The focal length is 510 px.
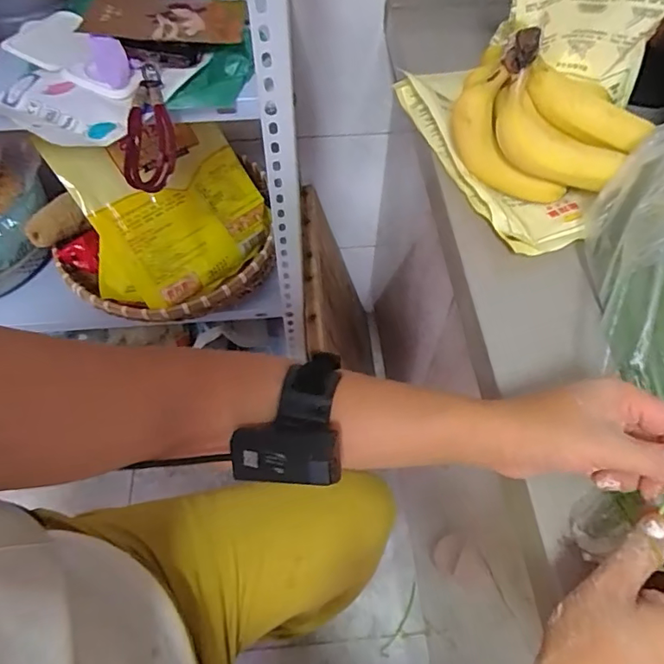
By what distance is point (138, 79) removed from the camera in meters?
0.512

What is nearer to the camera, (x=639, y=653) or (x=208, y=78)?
(x=639, y=653)

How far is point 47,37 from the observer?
1.706ft

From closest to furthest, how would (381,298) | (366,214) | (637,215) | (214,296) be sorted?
(637,215), (214,296), (366,214), (381,298)

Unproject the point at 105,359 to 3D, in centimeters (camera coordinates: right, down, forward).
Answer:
(-15.0, 1.8, 33.9)

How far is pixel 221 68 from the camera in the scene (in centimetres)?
53.2

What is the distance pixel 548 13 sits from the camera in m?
0.480

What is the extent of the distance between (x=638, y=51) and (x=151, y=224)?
1.978 feet

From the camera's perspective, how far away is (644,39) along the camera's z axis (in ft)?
1.617

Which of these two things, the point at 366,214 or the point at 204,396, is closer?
the point at 204,396

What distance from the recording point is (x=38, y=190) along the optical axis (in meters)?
0.809

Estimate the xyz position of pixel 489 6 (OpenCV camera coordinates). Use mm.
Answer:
(225, -465, 732)

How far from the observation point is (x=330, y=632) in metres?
1.000

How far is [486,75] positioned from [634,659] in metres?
0.440

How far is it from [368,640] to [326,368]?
84.6 cm

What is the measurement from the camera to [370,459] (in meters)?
0.367

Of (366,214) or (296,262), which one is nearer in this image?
(296,262)

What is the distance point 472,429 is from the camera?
340mm

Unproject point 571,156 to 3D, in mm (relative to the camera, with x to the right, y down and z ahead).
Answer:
(216, -158, 462)

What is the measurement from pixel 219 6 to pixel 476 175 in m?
0.347

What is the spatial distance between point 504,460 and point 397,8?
68.7cm

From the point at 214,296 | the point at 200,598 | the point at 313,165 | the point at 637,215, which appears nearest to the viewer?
the point at 637,215

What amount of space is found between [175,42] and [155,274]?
0.306m
